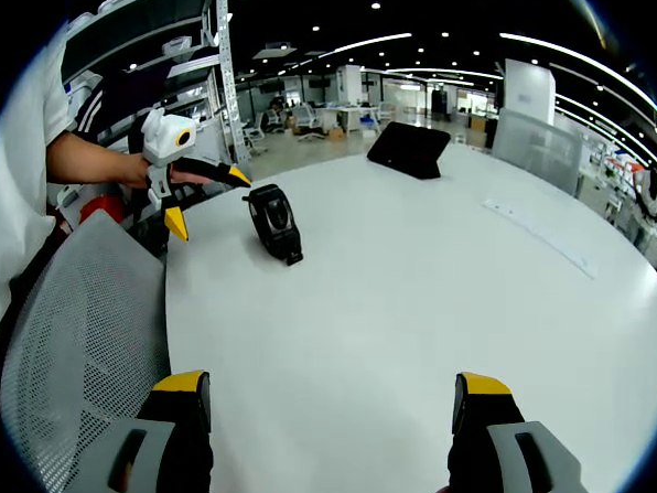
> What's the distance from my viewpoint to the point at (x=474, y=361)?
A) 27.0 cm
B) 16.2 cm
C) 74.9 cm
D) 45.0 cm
B
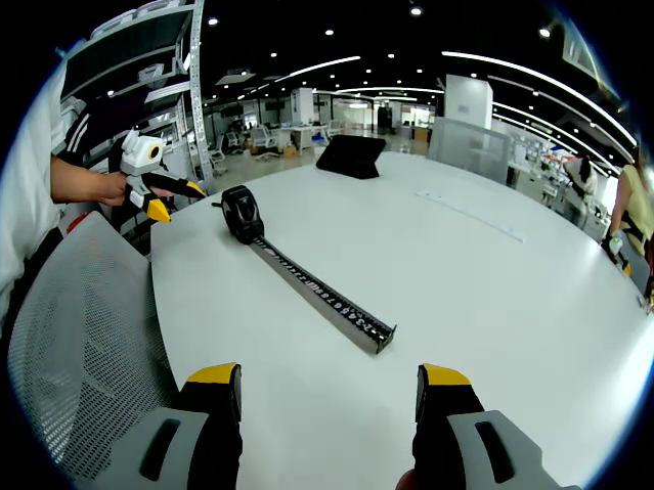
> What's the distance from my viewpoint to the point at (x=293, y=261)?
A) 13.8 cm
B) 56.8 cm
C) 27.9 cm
C
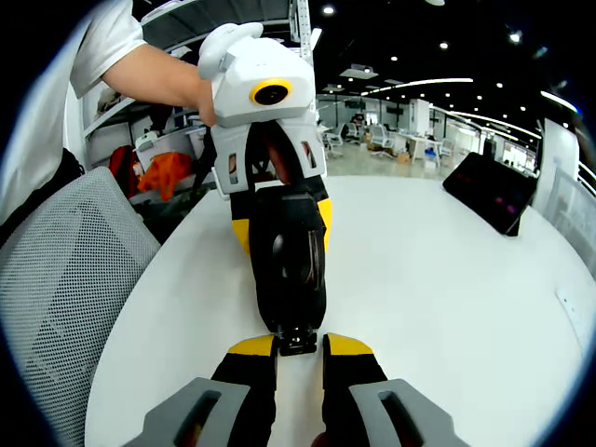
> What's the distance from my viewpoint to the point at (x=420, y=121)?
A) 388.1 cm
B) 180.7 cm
A
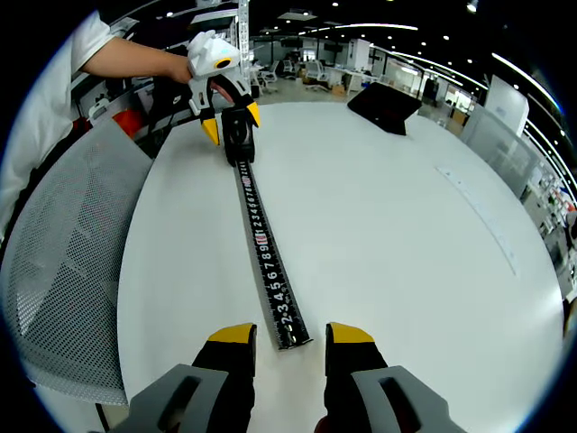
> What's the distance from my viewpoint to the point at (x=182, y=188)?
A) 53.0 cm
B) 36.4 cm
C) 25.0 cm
C
